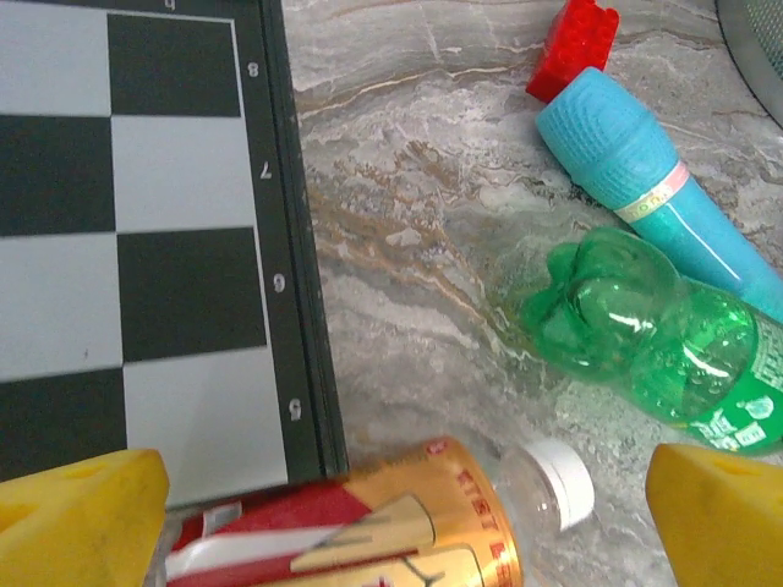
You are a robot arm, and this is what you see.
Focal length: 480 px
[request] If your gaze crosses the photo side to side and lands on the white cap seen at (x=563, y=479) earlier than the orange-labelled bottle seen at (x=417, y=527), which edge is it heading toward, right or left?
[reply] Left.
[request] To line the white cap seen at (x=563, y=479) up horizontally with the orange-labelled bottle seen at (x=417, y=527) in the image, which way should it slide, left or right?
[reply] Left.
